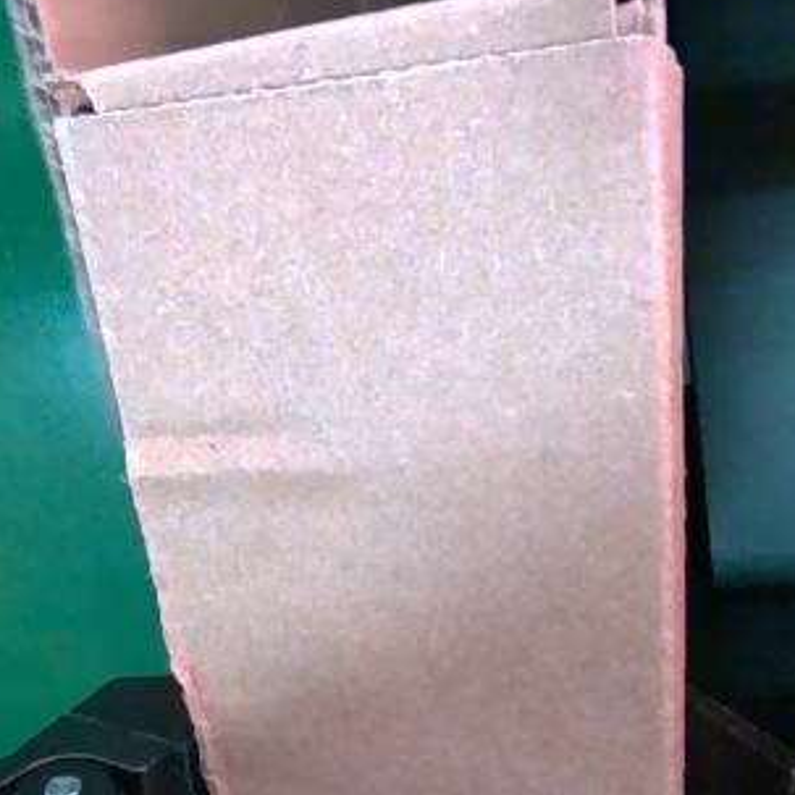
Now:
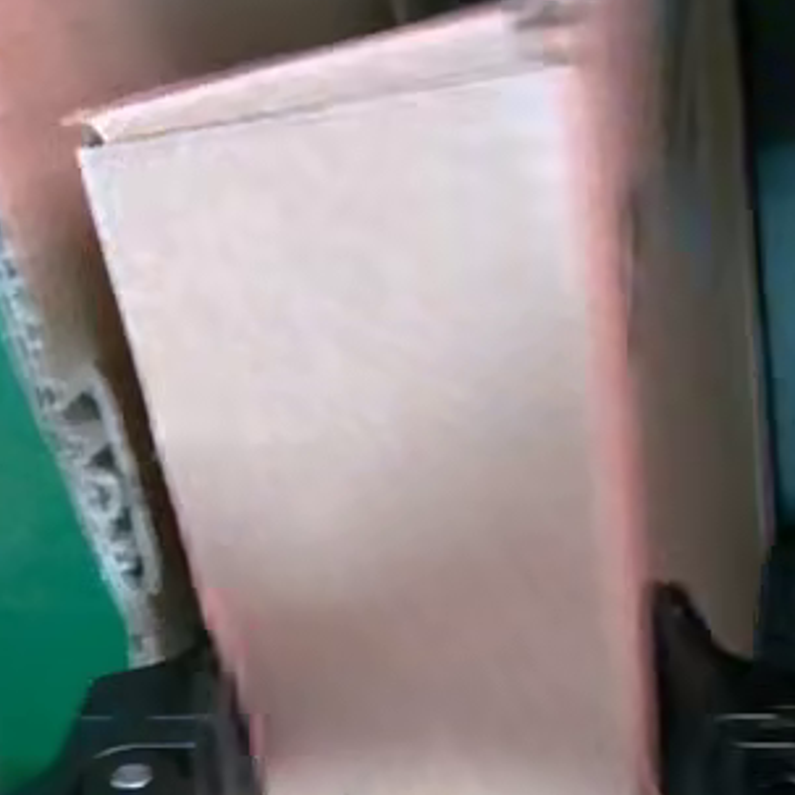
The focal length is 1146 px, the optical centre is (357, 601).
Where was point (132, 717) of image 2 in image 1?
on the gripper
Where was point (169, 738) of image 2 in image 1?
on the gripper
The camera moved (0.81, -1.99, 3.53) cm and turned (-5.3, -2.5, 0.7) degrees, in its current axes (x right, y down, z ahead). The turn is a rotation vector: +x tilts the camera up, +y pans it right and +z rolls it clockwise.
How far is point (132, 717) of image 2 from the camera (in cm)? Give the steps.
Same point in image 1: it moves with the camera, so can't triangulate
Depth ≈ 13.6 cm
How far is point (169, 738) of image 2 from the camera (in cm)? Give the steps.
Same point in image 1: it moves with the camera, so can't triangulate
Depth ≈ 12.9 cm
